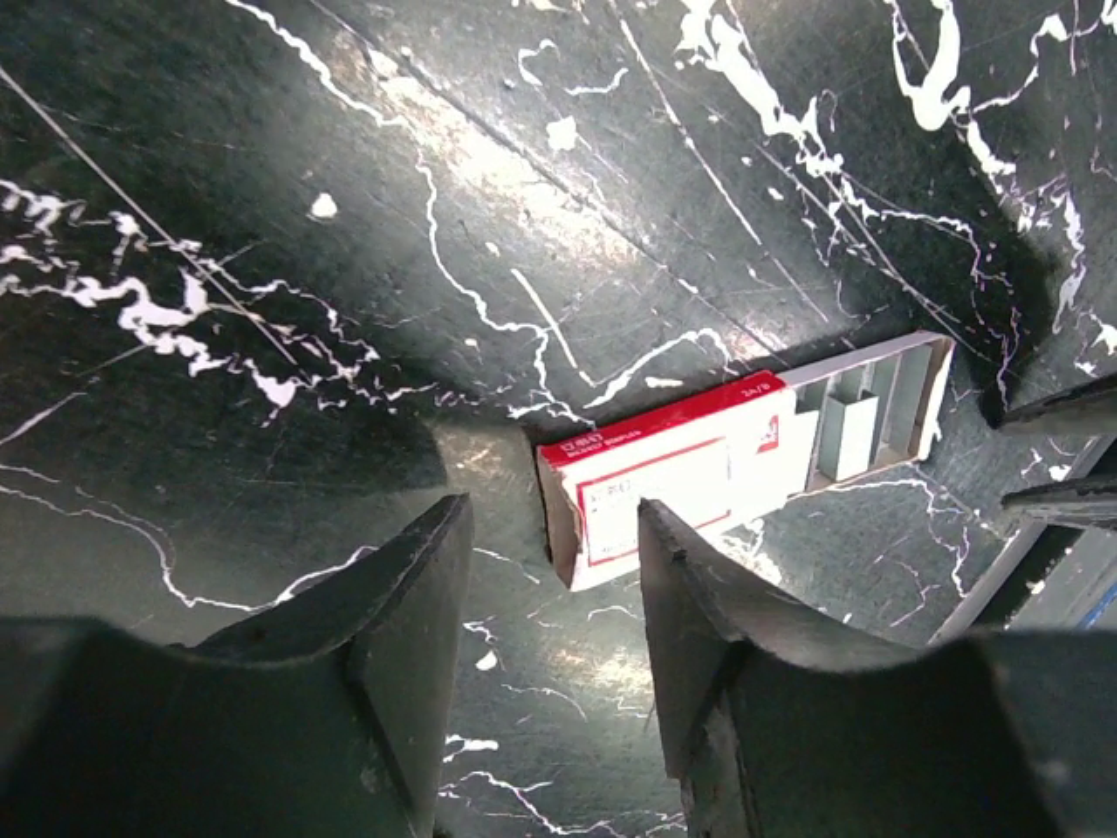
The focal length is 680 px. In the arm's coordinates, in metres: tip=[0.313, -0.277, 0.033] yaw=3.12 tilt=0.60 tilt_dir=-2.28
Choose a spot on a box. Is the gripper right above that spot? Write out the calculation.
Box: at (765, 437)
Going straight down, the gripper lands at: (519, 473)
Error right in the picture ≈ 0.063 m
Error up in the picture ≈ 0.004 m
Picture right, in the arm's axes = (cos(yaw), sin(yaw)) = (cos(3.12), sin(3.12)) = (-1.000, 0.022)
Picture up, in the arm's axes = (-sin(yaw), cos(yaw)) = (-0.022, -1.000)
Move = error right × picture right + error up × picture up = 0.063 × (-1.000, 0.022) + 0.004 × (-0.022, -1.000) = (-0.063, -0.003) m
New position = tip + move = (0.313, -0.277) + (-0.063, -0.003) = (0.250, -0.280) m
Length of the move = √((-0.063)² + (-0.003)²) = 0.063 m
Lined up (within 0.02 m)? 0.063 ≥ 0.02, so no
